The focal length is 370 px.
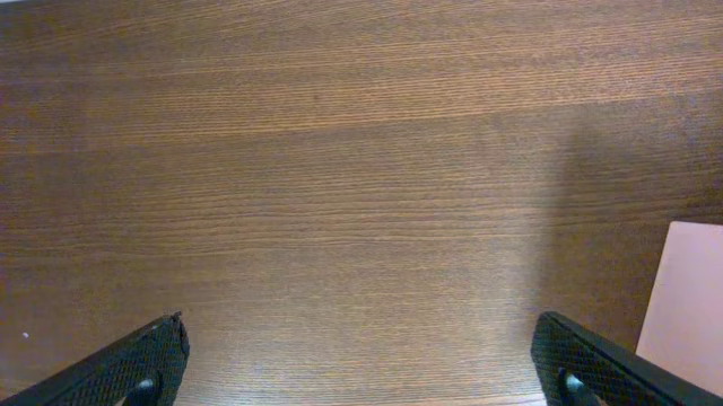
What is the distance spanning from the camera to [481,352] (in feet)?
1.034

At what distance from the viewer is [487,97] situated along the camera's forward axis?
31.0cm

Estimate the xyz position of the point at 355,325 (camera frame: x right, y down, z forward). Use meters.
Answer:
(-0.007, 0.108, 0.327)

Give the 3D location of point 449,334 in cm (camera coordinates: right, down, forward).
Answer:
(7.4, 11.3, 31.8)

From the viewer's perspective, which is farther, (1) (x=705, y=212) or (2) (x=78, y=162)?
(2) (x=78, y=162)

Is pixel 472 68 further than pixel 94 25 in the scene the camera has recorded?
No

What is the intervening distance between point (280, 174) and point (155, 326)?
10.03 inches

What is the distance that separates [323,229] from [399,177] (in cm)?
8.1

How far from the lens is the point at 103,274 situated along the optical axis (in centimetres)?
35.3

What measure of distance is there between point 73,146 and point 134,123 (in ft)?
0.224

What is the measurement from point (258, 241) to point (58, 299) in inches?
8.48

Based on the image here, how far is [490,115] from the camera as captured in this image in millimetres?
310

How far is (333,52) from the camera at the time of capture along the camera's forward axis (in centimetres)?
32.3

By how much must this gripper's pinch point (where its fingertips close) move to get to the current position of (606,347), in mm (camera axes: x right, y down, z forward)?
(49, -5, -24)

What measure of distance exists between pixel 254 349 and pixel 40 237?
0.243 m

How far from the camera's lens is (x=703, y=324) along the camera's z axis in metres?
0.229

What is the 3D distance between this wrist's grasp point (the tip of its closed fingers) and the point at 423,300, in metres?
0.236

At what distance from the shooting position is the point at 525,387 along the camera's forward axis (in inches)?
12.27

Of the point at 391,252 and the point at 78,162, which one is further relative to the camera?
the point at 78,162

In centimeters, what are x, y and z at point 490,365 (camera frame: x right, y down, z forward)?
(11.0, 14.0, 31.4)

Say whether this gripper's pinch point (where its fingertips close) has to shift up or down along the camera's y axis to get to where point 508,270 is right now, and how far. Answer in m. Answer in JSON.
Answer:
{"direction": "down", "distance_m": 0.023}

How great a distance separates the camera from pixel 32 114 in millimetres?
357

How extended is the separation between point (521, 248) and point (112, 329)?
1.278ft

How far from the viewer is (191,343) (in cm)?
34.4

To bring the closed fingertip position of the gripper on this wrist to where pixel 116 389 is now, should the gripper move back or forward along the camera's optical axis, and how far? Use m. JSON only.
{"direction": "back", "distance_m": 0.026}
